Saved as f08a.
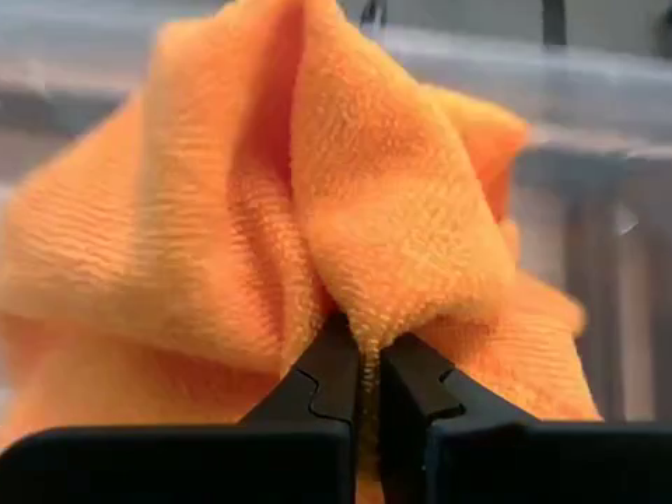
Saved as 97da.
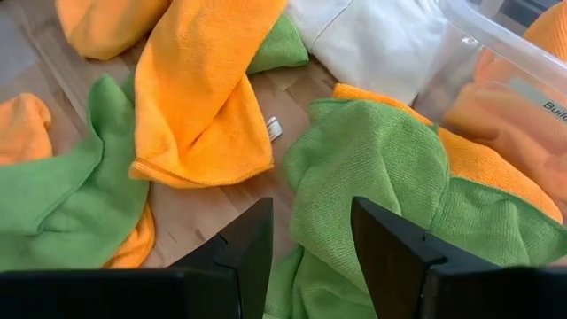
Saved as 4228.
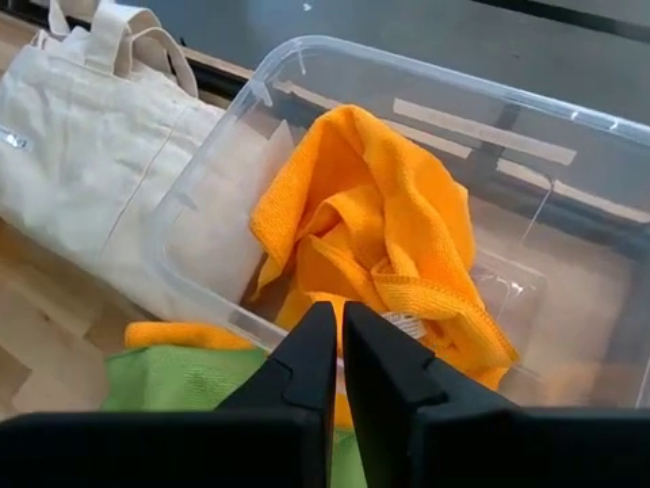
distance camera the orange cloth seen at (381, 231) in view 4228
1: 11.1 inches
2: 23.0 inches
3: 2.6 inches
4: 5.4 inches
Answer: 1: 11.1 inches
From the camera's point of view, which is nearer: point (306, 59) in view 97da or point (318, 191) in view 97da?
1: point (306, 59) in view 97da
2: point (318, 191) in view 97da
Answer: 2: point (318, 191) in view 97da
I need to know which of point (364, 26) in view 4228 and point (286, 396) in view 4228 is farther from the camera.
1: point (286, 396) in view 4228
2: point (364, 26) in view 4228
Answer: 2: point (364, 26) in view 4228
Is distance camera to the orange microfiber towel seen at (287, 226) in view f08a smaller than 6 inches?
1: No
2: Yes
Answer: 2: Yes
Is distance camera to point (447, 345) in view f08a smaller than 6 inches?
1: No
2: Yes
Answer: 2: Yes
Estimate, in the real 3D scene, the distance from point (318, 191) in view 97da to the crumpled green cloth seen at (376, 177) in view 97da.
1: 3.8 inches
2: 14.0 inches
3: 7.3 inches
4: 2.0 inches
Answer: 4: 2.0 inches
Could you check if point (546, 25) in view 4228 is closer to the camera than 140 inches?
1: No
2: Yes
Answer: 2: Yes
